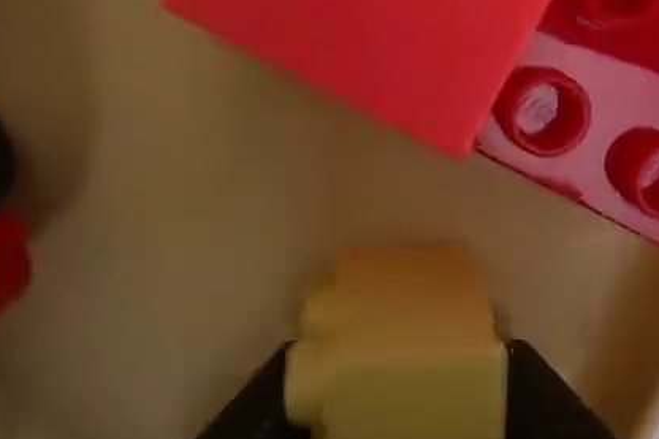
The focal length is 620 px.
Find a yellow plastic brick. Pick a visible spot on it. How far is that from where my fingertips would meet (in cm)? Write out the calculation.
Where the fingertips would meet: pixel (403, 376), depth ~ 9.5 cm
Yellow plastic brick: pixel (395, 384), depth ~ 6.5 cm
Ahead = object depth - fingertip depth = 6.5 - 9.5 = -3.0 cm
Right of the fingertips ~ -0.1 cm
Down from the fingertips ~ -1.0 cm
Distance = sqrt(ahead**2 + right**2 + down**2) = sqrt((-3.0)**2 + (-0.1)**2 + (-1.0)**2) = 3.2 cm
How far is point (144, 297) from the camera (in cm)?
9.4
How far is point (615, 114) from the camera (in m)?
0.07
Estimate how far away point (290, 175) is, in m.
0.09
